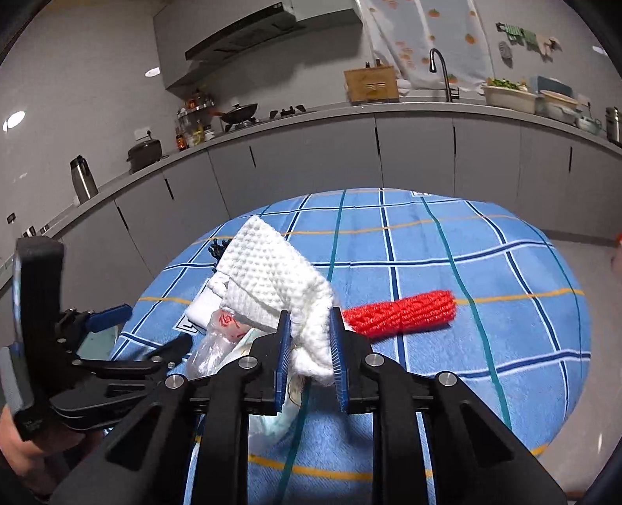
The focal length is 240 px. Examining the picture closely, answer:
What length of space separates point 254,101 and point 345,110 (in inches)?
43.84

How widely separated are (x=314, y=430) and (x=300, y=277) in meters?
0.117

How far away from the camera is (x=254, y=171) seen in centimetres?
160.0

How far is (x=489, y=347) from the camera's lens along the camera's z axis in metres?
0.152

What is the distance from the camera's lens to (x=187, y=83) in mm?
1744

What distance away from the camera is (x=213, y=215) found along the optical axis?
177.4cm

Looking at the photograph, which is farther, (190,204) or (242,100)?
(242,100)

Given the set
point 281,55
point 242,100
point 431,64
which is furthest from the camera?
point 242,100

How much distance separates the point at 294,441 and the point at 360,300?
0.158 m

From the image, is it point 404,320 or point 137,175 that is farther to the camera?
point 137,175

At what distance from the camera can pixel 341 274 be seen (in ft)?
0.961

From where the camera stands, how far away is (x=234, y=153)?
156.6cm

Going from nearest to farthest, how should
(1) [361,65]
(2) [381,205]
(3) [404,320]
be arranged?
(3) [404,320] → (2) [381,205] → (1) [361,65]

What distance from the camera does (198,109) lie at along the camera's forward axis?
1.804m

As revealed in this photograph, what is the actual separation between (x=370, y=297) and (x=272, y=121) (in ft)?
4.584

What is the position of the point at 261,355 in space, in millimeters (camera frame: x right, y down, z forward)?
(-18, 38, 82)

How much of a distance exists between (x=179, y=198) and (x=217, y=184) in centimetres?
38.6

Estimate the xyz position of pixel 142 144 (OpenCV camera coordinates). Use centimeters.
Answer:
(-120.2, -78.5, 129.9)

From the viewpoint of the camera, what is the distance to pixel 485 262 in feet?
0.779

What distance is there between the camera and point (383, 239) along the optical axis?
331mm

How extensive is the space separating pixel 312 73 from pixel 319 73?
0.063 meters

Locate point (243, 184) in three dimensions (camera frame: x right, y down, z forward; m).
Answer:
(-0.495, -0.503, 1.701)

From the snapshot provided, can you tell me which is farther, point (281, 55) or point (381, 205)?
point (281, 55)
